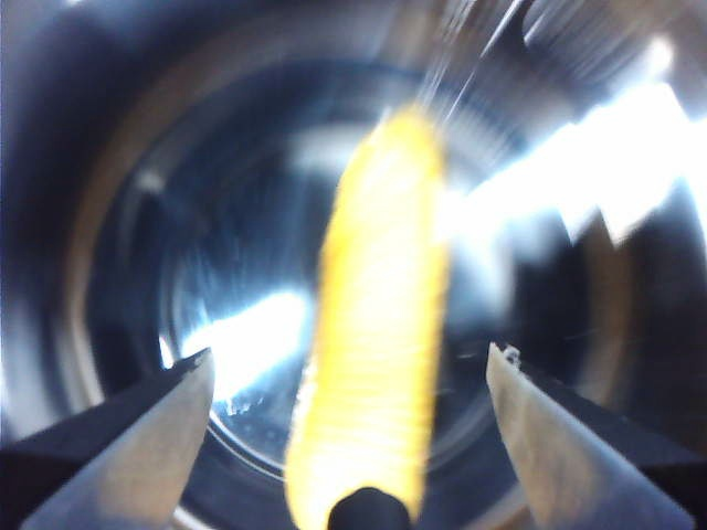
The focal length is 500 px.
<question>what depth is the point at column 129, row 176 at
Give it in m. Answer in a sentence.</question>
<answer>The depth is 0.167 metres.</answer>
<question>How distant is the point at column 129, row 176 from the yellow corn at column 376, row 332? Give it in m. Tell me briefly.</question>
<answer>Around 0.098 metres.</answer>
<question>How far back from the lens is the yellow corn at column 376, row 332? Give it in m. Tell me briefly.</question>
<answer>0.145 metres or so.</answer>
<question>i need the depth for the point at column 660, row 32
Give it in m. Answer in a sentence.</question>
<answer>That's 0.126 metres.</answer>
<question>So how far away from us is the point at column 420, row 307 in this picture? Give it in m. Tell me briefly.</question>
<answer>0.150 metres.</answer>
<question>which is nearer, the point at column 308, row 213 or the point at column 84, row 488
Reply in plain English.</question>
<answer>The point at column 84, row 488, by the look of it.</answer>
